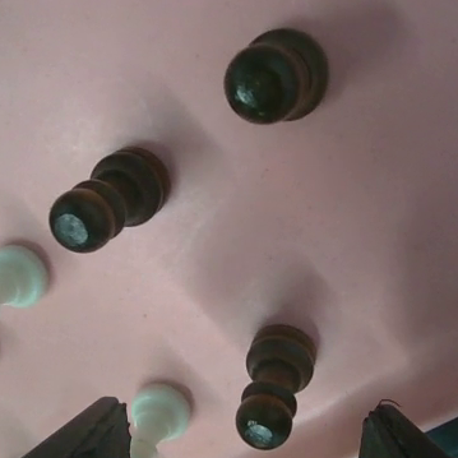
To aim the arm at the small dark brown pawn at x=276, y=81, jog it 3 mm to the right and 63 mm up.
